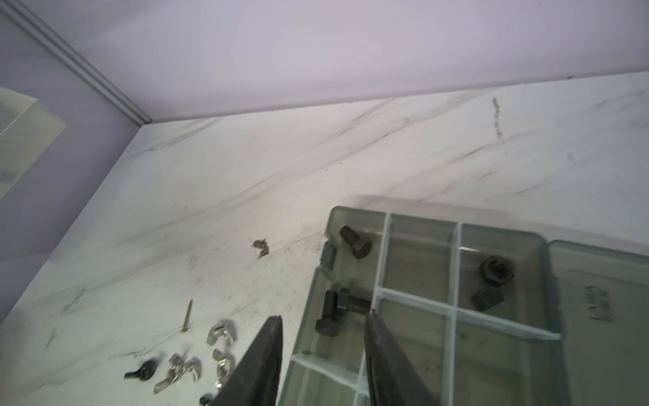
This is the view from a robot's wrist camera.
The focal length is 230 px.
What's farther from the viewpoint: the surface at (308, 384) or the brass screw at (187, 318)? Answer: the brass screw at (187, 318)
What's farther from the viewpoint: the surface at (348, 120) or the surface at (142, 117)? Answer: the surface at (142, 117)
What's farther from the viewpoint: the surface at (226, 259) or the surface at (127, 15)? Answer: the surface at (127, 15)
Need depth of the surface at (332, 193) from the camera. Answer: about 34.0 cm
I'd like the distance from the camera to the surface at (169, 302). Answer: about 33.9 cm
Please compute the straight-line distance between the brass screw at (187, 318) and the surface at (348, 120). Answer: about 37.6 cm
